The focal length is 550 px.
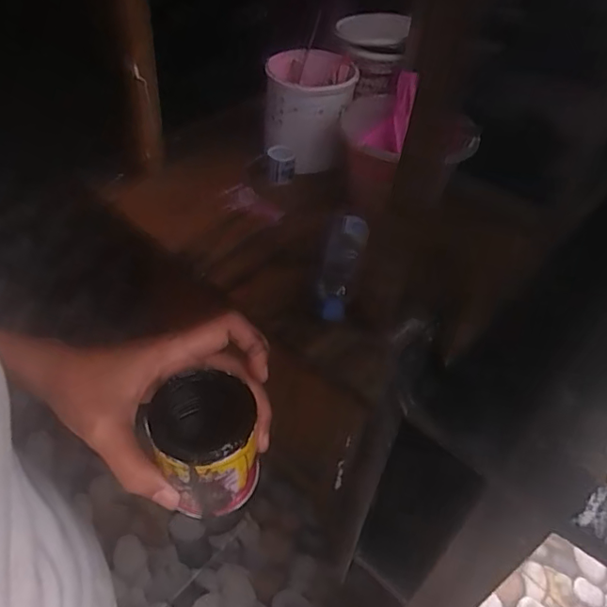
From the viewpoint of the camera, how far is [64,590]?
1.084 feet

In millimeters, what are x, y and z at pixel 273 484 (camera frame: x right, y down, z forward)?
(-84, 458, 1394)

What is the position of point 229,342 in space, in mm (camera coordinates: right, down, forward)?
(-45, 22, 316)

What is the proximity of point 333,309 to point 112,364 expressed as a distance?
54.4 cm

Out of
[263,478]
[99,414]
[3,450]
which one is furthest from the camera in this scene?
[263,478]

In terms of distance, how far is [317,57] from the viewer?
1105mm

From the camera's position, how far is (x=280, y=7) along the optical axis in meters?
1.581

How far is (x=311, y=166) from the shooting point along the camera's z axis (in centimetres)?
111.0

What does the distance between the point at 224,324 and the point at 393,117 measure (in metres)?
0.793

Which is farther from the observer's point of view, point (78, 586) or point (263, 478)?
point (263, 478)

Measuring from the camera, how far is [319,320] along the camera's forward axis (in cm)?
82.8

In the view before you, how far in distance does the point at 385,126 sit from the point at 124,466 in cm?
85.4

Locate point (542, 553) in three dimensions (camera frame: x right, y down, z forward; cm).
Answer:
(59.5, 63.1, 143.6)

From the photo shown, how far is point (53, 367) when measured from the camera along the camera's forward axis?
313 mm

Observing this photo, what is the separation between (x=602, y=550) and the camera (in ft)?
0.833

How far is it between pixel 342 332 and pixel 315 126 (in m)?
0.453

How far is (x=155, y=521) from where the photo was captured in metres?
1.319

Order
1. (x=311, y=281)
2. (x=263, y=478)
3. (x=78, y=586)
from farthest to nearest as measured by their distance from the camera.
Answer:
1. (x=263, y=478)
2. (x=311, y=281)
3. (x=78, y=586)

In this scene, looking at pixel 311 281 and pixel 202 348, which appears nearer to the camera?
pixel 202 348

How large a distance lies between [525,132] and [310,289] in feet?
2.472

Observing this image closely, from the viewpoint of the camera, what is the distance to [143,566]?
124.7 cm

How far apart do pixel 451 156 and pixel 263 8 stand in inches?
39.82
